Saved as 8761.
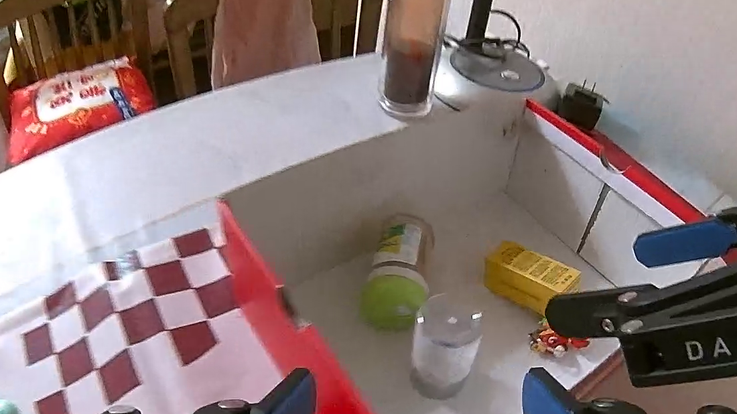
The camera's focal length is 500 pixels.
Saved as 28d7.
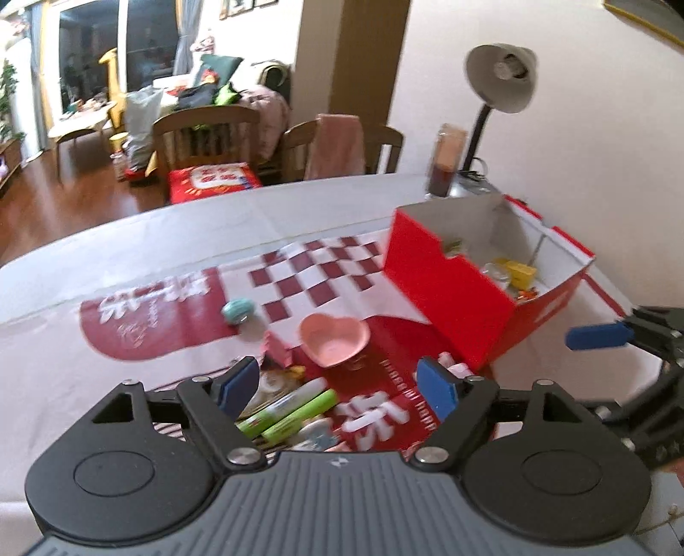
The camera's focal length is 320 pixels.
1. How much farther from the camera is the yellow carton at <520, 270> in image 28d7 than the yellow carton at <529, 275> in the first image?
8.1 centimetres
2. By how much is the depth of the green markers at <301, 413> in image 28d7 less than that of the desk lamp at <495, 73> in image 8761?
32.1 centimetres
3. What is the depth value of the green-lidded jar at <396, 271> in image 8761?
34.0 centimetres
